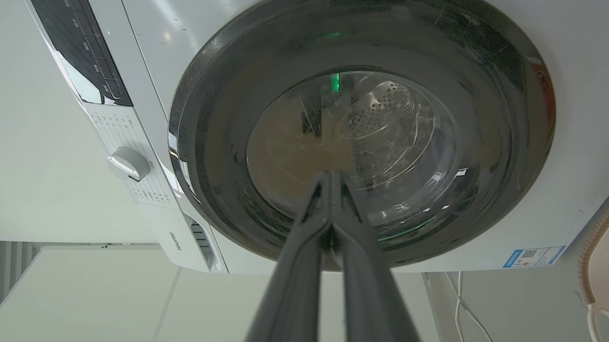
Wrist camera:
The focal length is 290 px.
> Estimate how far from the lens point x=229, y=162 is. (Unit: centimetres)
41.2 cm
> Please determine how far apart point x=238, y=84 and point x=488, y=208 are. (Unit: centimetres)
41.0 cm
> Is point x=331, y=89 less than 27 cm from the camera? Write 1 for yes and 0 for no.
0
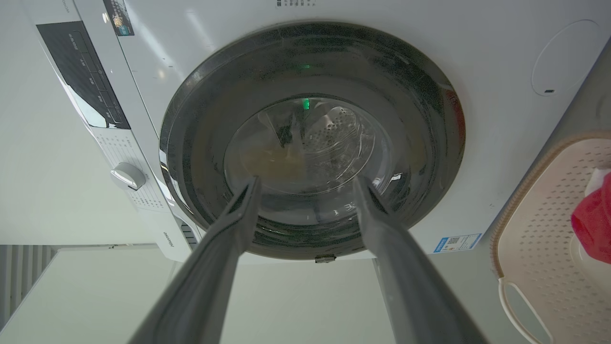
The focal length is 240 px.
> Estimate how far from the lens point x=155, y=72 is. (Unit: centimetres)
33.5 cm
> Please determine how far apart point x=137, y=160 and point x=469, y=200 are. (Unit: centimetres)
69.7 cm
> Is point x=556, y=211 less than 20 cm from the camera? Write 1 for yes and 0 for no.
0
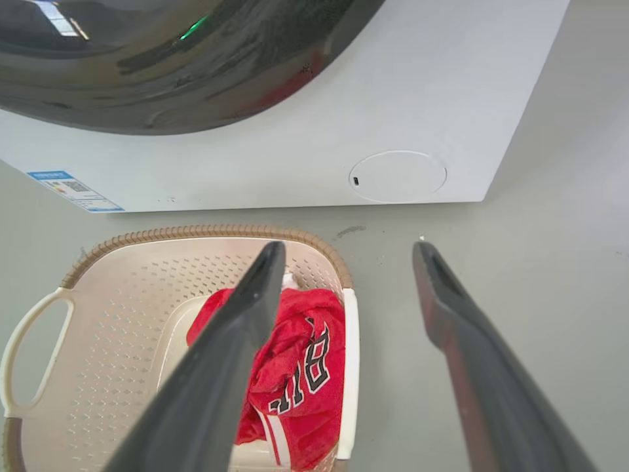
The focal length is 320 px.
> Estimate how far from the lens point x=483, y=158 is. (Unit: centimetres)
36.4 cm
> Please determine how far apart point x=192, y=58 and point x=365, y=403 are. (Unit: centimetres)
39.2 cm
> Is point x=226, y=206 less than 23 cm from the camera? Write 1 for yes and 0 for no.
0
